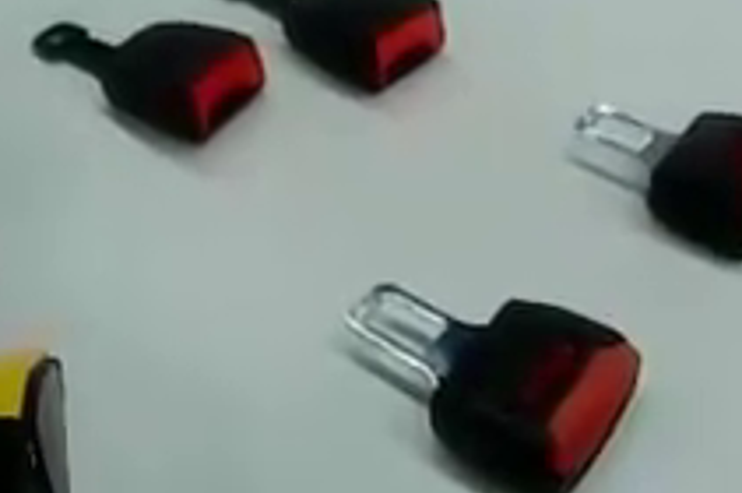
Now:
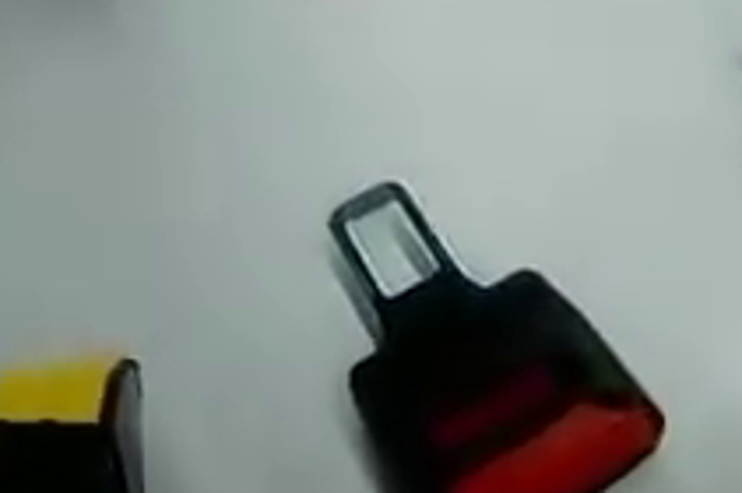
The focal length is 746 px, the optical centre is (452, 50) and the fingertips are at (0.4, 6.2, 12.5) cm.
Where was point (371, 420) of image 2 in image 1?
[445, 435]
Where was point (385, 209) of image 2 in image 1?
[388, 300]
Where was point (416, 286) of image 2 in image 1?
[442, 335]
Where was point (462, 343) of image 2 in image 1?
[499, 343]
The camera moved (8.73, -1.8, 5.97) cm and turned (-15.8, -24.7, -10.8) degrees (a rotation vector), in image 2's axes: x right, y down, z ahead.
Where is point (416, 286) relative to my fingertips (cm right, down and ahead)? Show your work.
In image 1: (442, 335)
Lens distortion: small
With the camera's turn undone = (442, 335) rotated by (15.8, 24.7, 10.8) degrees = (735, 152)
Shift in x = 735 − 416 = 319 px
Pixels from centre = 735 − 452 = 283 px
Depth = (focal length × move right − pixels from centre × move ahead) ÷ shift = (746 × 8.73 − 283 × 5.97) ÷ 319 = (6512.58 − 1689.51) ÷ 319 = 4823.07 ÷ 319 = 15.1 cm
Right of the camera ≈ -0.7 cm
Down from the camera ≈ 5.0 cm
From the fingertips = (right, down, depth) − fingertips = (-0.7, 5.0, 15.1) − (0.4, 6.2, 12.5) = (-1.1, -1.2, 2.6) cm
Between the fingers? no
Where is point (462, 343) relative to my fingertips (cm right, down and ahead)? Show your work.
In image 1: (499, 343)
Lens distortion: significant, but it mostly cancels in the depth
With the camera's turn undone = (499, 343) rotated by (15.8, 24.7, 10.8) degrees = (795, 176)
Shift in x = 795 − 462 = 333 px
Pixels from centre = 795 − 452 = 343 px
Depth = (focal length × move right − pixels from centre × move ahead) ÷ shift = (746 × 8.73 − 343 × 5.97) ÷ 333 = (6512.58 − 2047.71) ÷ 333 = 4464.87 ÷ 333 = 13.4 cm
Right of the camera ≈ 0.2 cm
Down from the camera ≈ 5.6 cm
From the fingertips = (right, down, depth) − fingertips = (0.2, 5.6, 13.4) − (0.4, 6.2, 12.5) = (-0.2, -0.6, 0.9) cm
Between the fingers? maybe
